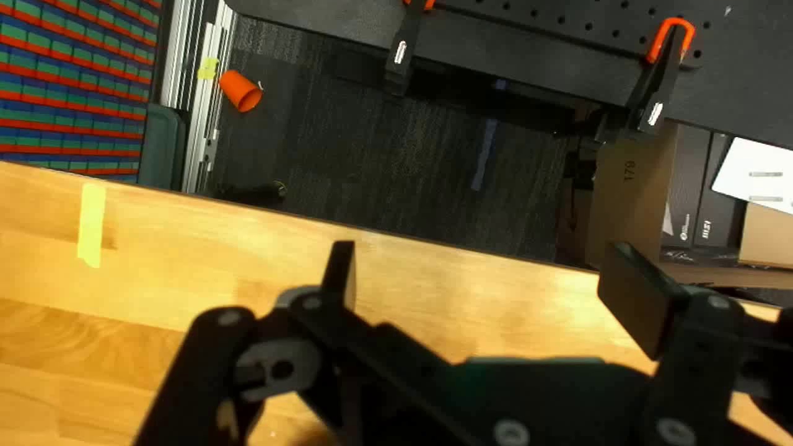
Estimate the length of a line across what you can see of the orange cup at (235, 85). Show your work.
Actual size: about 11.7 cm
Endpoints: (223, 73), (256, 106)
Size in pixels = sqrt((256 - 223)^2 + (106 - 73)^2) = 47 px
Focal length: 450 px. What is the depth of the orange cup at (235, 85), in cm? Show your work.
Depth = focal length * actual size / size in pixels = 450 * 11.7 / 47 = 112.0 cm
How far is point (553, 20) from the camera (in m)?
0.455
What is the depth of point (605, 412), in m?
0.084
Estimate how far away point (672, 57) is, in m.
0.441
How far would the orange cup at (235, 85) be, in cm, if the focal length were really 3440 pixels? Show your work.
Depth = focal length * actual size / size in pixels = 3440 * 11.7 / 47 = 856.3 cm
